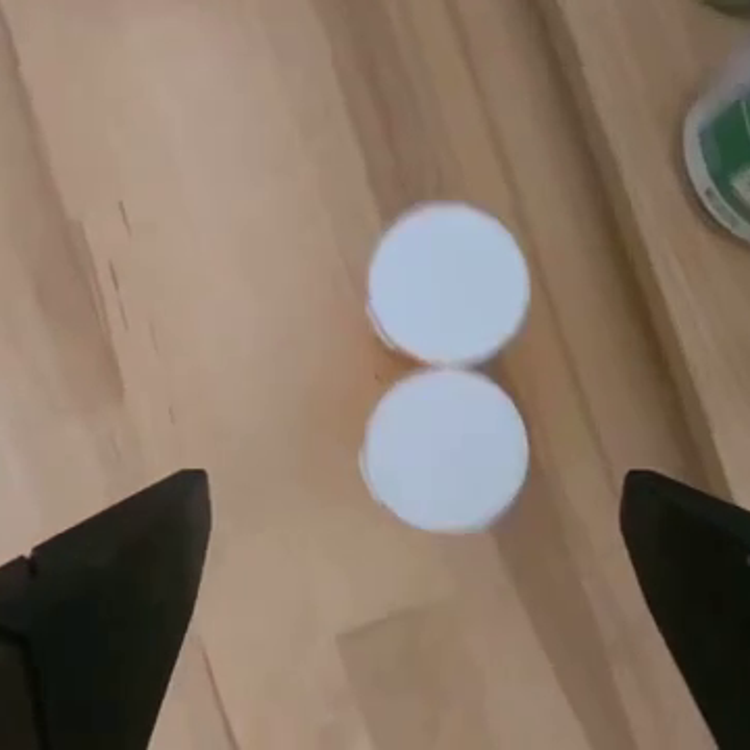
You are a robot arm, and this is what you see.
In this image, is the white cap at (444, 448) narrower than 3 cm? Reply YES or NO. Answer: NO
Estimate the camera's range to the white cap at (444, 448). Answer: 18 cm
